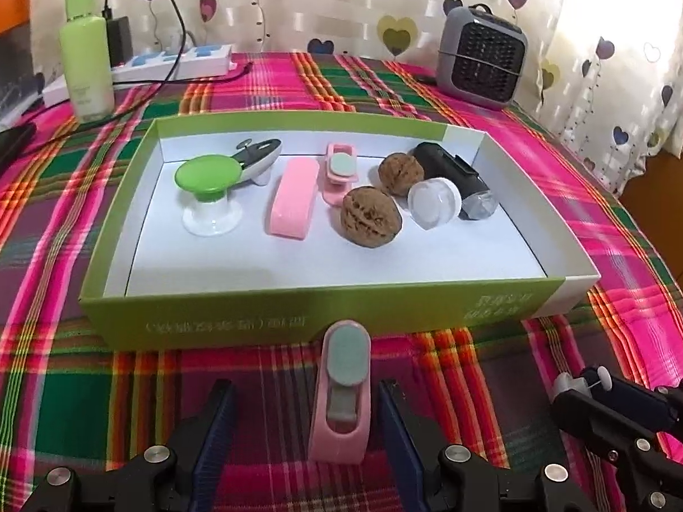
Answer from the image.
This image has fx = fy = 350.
| the pink clip @ (294, 200) width, estimated (mm) | 18 |
| d(the green-and-white box @ (248, 298), the pink clip @ (294, 200)) (mm) | 70 |
